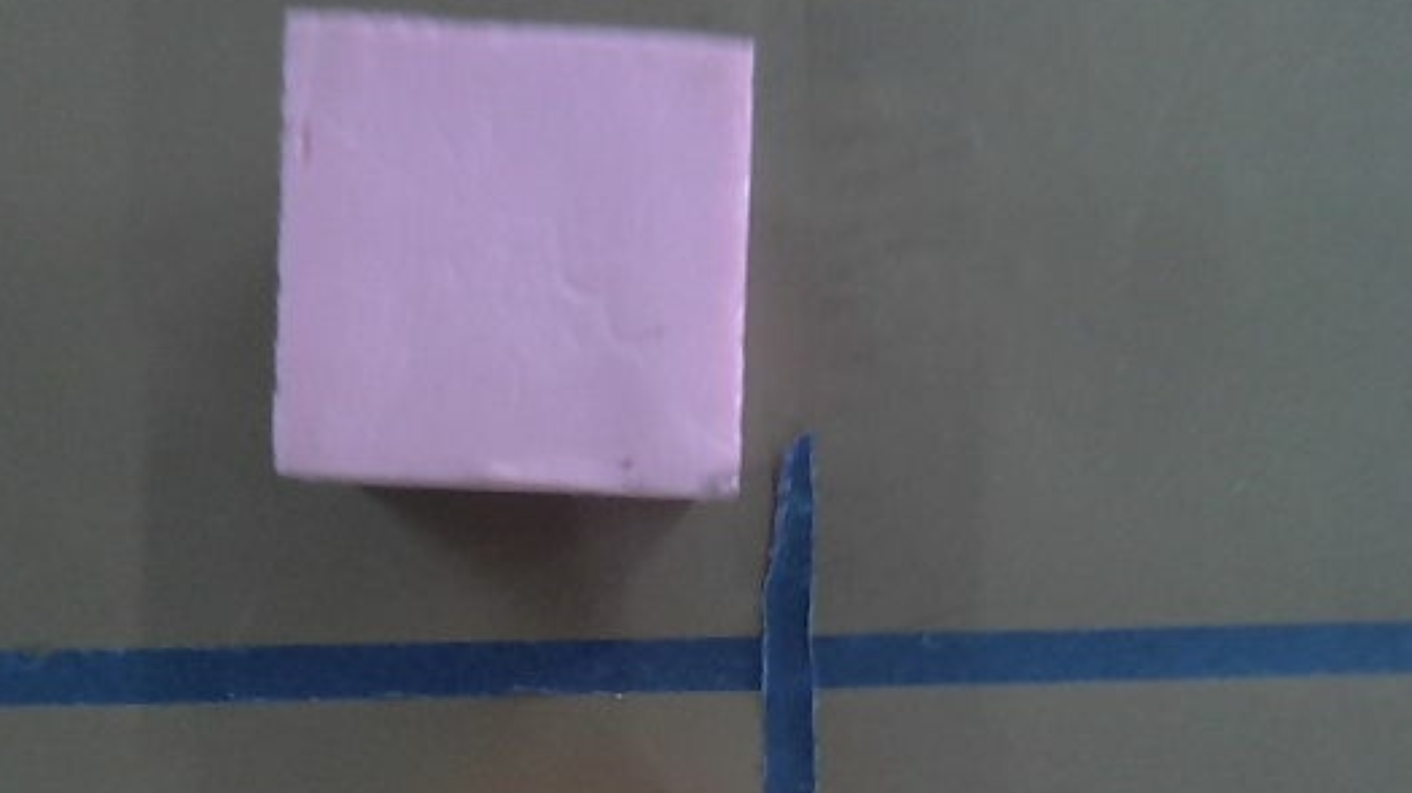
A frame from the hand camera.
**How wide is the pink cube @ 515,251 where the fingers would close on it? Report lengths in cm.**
Approximately 6.2 centimeters

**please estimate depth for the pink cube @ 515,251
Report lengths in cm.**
Approximately 16.7 centimeters

